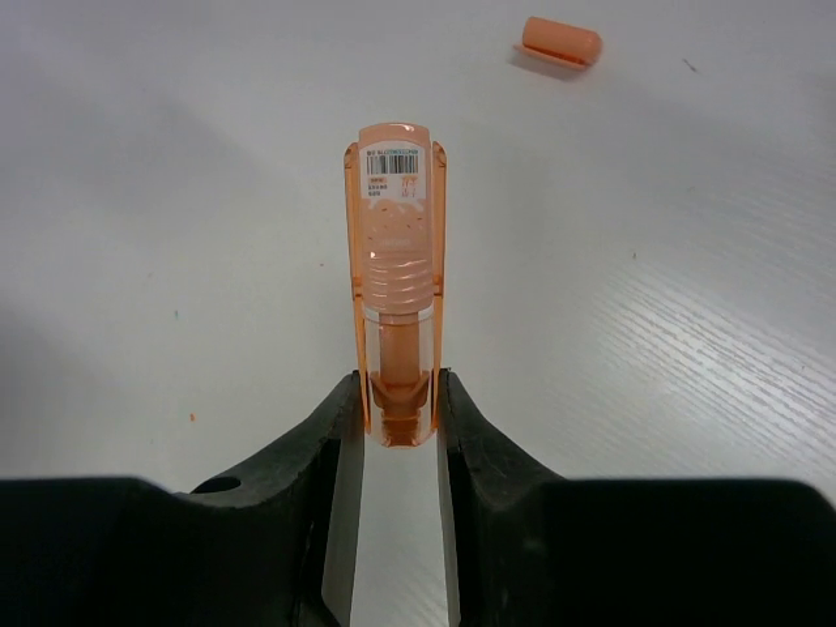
Please report the distance between the lens and the orange cap seen at (x=570, y=46). [inches] Answer: ~10.5 in
Need to know how long the orange cap seen at (x=570, y=46) is before moving on. [inches] Answer: ~1.6 in
